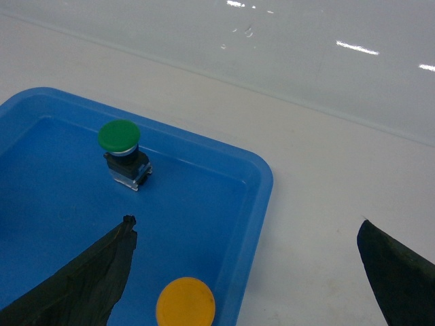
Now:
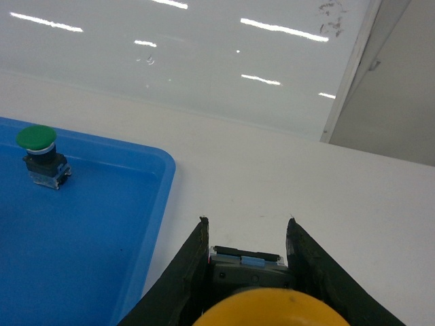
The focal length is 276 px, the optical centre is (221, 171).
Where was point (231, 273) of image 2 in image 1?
moved
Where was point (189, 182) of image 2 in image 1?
[285, 197]
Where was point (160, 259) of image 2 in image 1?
[246, 301]
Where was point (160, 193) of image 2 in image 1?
[252, 217]
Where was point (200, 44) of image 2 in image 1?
[317, 11]
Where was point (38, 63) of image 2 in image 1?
[126, 31]
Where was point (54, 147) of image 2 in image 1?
[136, 148]
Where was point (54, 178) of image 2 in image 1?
[134, 181]
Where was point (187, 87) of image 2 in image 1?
[289, 68]
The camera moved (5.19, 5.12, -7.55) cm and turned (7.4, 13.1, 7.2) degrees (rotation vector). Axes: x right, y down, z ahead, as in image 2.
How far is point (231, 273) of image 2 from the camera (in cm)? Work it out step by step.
In image 1: it moved, so can't triangulate
Depth ≈ 8.6 cm
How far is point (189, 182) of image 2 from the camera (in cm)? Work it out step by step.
In image 1: (285, 197)
Lens distortion: small
Corrected for the turn = (285, 197) rotated by (-7.4, -13.1, -7.2) degrees = (226, 228)
Disparity in y = 228 - 182 = 46 px
Pixels from centre = 228 - 171 = 57 px
Depth = (focal length × move down - pixels from centre × move ahead) / disparity = (276 × 5.12 - 57 × (-7.55)) / 46 = (1413.12 - (-430.35)) / 46 = 1843.47 / 46 = 40.1 cm
